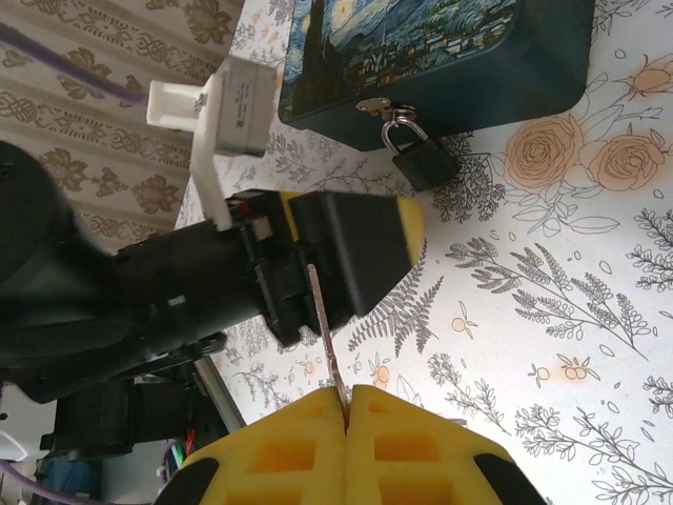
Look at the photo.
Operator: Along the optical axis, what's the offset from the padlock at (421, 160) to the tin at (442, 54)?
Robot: -6.5 centimetres
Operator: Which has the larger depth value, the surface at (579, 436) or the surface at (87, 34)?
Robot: the surface at (87, 34)
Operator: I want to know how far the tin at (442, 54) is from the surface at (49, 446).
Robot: 42.6 centimetres
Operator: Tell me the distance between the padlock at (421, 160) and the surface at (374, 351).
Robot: 13.1 centimetres
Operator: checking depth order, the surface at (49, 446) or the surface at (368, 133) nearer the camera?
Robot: the surface at (368, 133)
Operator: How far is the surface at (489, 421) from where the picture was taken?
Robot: 21.4 centimetres
